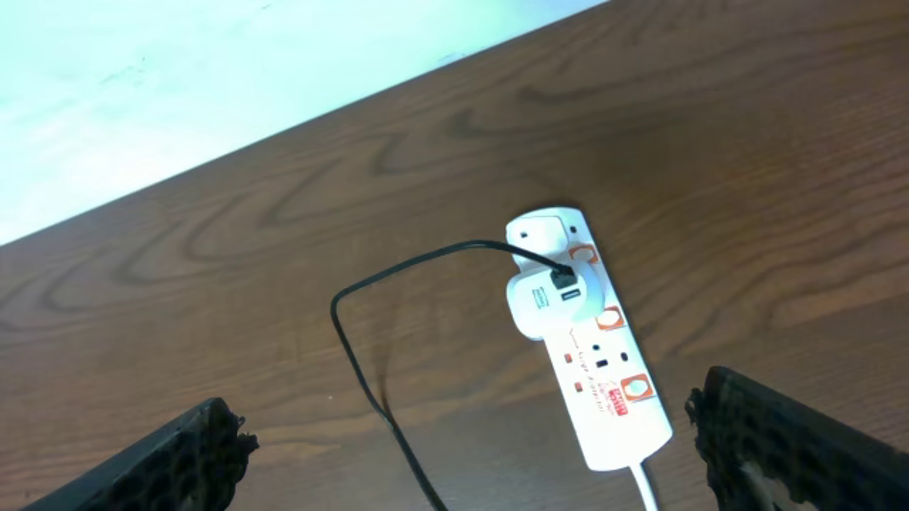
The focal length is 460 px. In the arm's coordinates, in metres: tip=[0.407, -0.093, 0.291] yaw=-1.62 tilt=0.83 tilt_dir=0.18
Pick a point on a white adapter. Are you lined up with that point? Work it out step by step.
White adapter: pixel (570, 314)
Spot straight below the gripper: (543, 429)
Error right in the picture ≈ 0.028 m
Error up in the picture ≈ 0.077 m
Picture right, in the arm's axes = (cos(yaw), sin(yaw)) = (cos(-1.62), sin(-1.62)) = (-0.049, -0.999)
Picture up, in the arm's axes = (-sin(yaw), cos(yaw)) = (0.999, -0.049)
Move = error right × picture right + error up × picture up = 0.028 × (-0.049, -0.999) + 0.077 × (0.999, -0.049) = (0.076, -0.032) m
New position = tip + move = (0.407, -0.093) + (0.076, -0.032) = (0.483, -0.125) m
Length of the move = √(0.076² + (-0.032)²) = 0.082 m
Lined up (within 0.02 m)? 0.082 ≥ 0.02, so no
